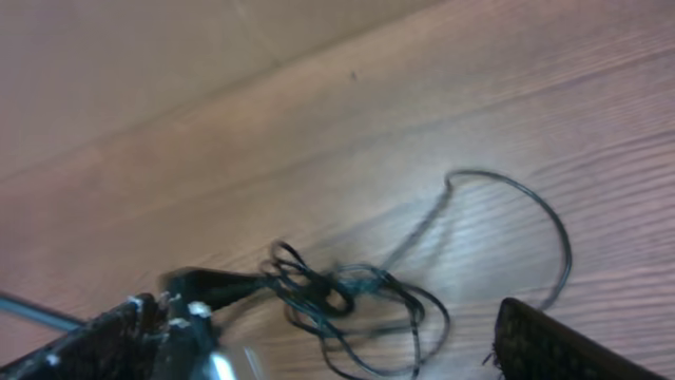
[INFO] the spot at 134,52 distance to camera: 44 centimetres.
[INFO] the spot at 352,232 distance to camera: 42 centimetres.
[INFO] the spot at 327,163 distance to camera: 46 centimetres.
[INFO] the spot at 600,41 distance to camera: 38 centimetres.
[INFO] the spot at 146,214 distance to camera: 54 centimetres.
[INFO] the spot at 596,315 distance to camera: 33 centimetres.
